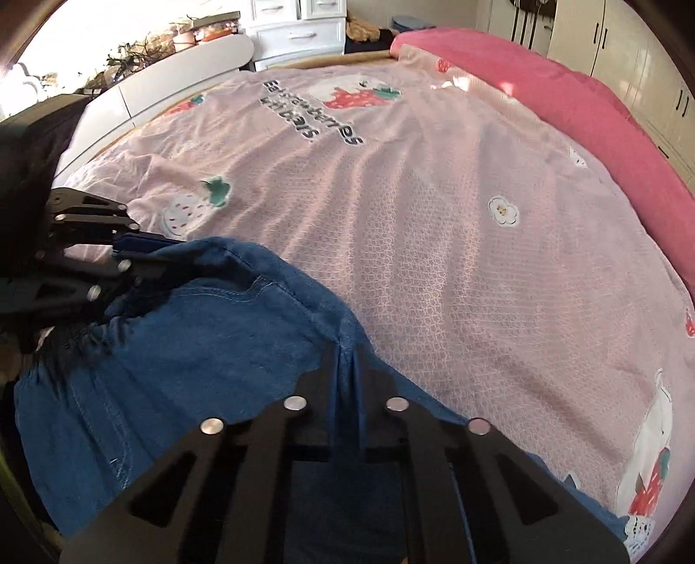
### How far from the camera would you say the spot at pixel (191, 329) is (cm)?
Depth: 14.1 cm.

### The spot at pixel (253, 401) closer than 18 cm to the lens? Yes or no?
Yes.

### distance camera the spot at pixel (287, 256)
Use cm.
Looks like 16.9 cm.

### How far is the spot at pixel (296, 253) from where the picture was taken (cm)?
It's about 17.0 cm away.

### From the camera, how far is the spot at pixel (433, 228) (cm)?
The depth is 18.0 cm.

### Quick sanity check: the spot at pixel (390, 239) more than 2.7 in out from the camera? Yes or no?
Yes.

